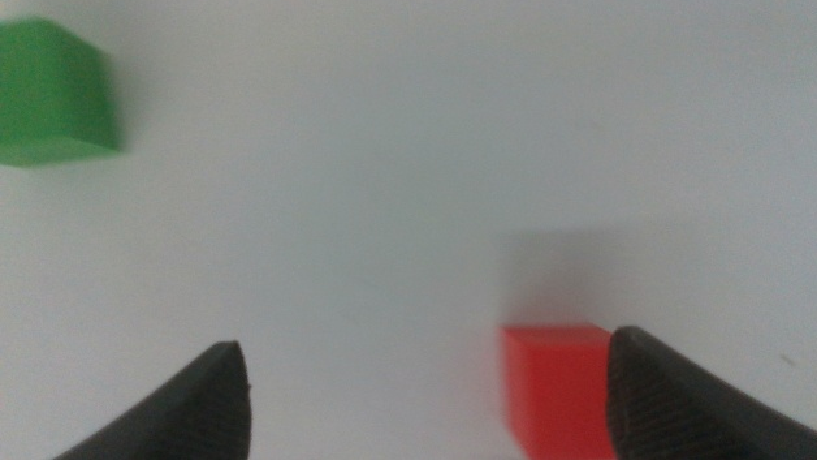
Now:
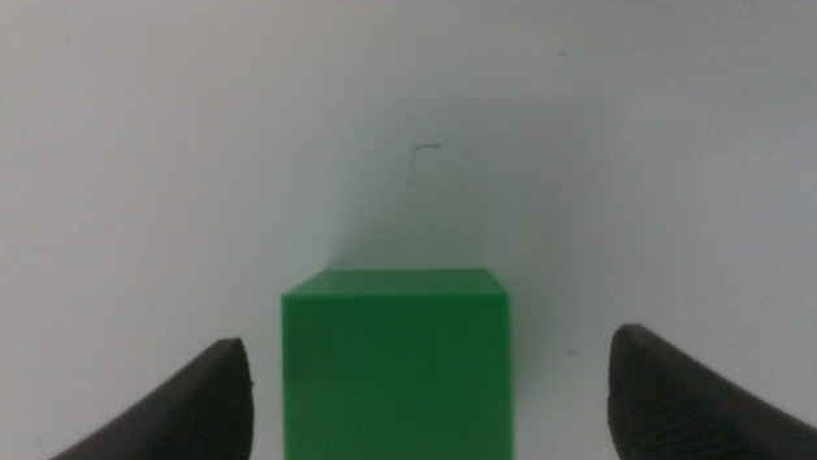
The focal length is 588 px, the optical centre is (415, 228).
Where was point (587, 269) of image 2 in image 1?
[156, 67]
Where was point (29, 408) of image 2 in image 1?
out of view
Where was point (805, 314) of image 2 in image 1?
[289, 80]
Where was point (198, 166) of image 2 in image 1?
out of view
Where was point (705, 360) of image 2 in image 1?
[235, 113]
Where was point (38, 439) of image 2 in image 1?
out of view
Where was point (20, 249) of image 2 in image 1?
out of view
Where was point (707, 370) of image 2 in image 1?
on the gripper
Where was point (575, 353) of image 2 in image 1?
[156, 119]
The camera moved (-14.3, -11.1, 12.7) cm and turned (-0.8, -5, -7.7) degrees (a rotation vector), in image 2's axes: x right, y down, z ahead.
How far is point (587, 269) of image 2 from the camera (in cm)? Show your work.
In image 1: (156, 67)
Lens distortion: small
With the camera's turn undone = (156, 67) rotated by (0.8, 5, 7.7) degrees = (237, 34)
Parallax in x = 237 − 587 = -350 px
Pixels from centre = 237 − 415 = -178 px
Depth = (focal length × move right − pixels from centre × move ahead) / parallax = (588 × (-14.3) − (-178) × 12.7) / (-350) = (-8408.4 − (-2260.6)) / (-350) = -6147.8 / (-350) = 17.6 cm
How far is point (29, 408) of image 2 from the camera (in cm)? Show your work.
In image 1: out of view, so can't triangulate
Depth ≈ 17.8 cm
